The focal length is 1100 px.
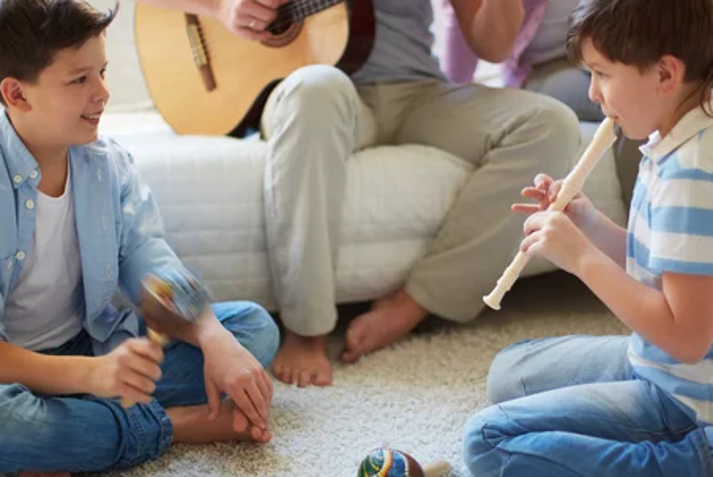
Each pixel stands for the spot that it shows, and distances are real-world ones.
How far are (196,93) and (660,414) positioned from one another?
995mm

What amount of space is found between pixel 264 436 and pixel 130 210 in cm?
36

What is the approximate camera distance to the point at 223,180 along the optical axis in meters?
1.68

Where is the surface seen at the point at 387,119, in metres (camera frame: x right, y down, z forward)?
(0.05, -0.20, 1.86)

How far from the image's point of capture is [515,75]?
207cm

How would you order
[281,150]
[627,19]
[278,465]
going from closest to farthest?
[627,19] < [278,465] < [281,150]

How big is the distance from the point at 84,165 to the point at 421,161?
559mm

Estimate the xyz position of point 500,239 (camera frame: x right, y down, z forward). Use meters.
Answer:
(0.22, 0.00, 1.72)

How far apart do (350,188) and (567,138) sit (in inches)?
13.7

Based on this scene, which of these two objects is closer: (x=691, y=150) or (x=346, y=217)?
(x=691, y=150)

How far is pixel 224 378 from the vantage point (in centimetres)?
139

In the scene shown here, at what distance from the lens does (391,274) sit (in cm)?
175

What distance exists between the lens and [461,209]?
1732 mm

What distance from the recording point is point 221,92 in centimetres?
186

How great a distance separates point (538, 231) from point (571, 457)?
0.83 ft

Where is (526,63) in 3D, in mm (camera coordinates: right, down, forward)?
(315, -324, 2046)

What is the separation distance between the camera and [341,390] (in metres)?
1.59

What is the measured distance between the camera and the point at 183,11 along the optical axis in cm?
186

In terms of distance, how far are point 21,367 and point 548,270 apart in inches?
36.5

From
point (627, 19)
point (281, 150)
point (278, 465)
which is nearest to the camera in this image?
point (627, 19)

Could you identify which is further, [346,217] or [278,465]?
[346,217]

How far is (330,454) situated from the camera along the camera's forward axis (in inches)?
54.8

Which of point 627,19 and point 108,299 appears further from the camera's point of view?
point 108,299
